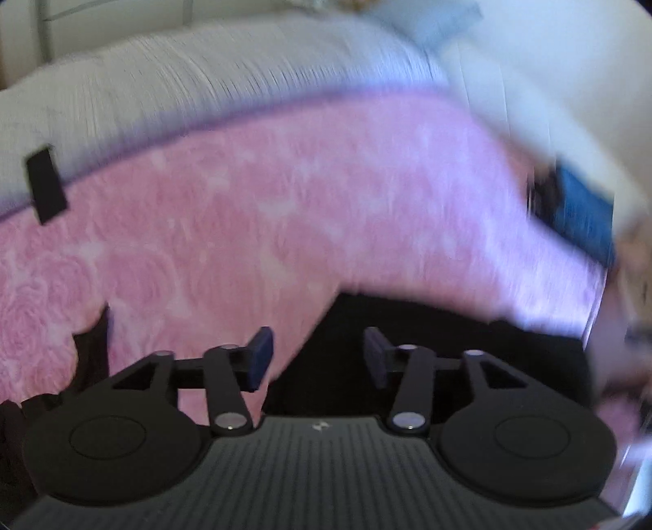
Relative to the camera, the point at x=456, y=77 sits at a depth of 90 cm.
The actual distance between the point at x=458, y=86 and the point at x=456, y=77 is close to 4 cm.
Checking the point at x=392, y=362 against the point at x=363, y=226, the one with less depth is the point at x=392, y=362.
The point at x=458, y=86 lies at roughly 92 cm from the camera.
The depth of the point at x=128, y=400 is 6 cm.
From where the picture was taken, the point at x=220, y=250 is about 43 cm away.
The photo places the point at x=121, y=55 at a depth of 48 cm.
